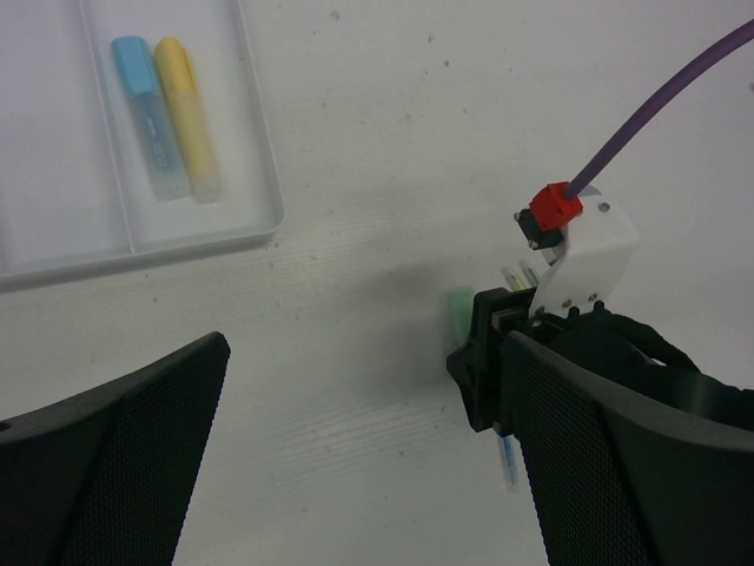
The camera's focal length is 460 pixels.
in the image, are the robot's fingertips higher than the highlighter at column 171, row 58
no
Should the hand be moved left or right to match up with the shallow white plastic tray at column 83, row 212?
left
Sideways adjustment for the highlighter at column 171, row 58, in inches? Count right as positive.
-5.7
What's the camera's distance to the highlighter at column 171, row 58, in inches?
12.9
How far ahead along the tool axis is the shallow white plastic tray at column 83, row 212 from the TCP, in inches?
6.6
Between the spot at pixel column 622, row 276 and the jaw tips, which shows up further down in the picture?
the jaw tips
